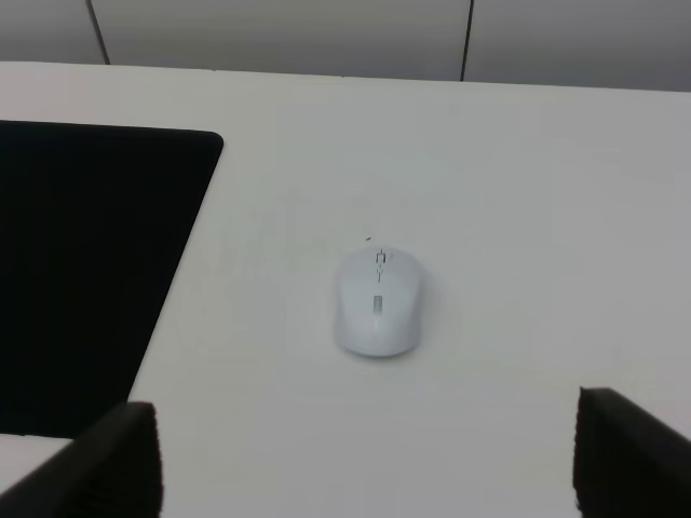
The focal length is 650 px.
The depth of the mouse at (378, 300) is 44.5 centimeters.
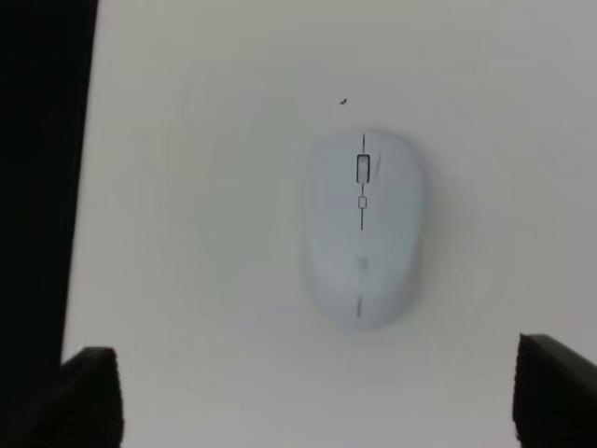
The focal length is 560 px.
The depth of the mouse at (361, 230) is 27.2 centimeters.
